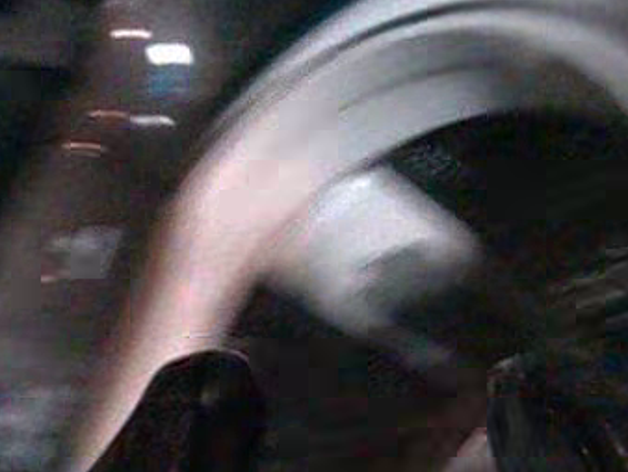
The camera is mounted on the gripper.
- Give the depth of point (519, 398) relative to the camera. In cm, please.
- 8.9 cm
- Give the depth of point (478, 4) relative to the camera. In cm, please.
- 40.0 cm
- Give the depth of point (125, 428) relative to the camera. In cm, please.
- 7.8 cm
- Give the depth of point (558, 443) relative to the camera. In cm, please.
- 7.8 cm
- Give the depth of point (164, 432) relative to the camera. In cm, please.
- 7.6 cm
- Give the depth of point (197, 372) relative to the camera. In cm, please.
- 8.7 cm
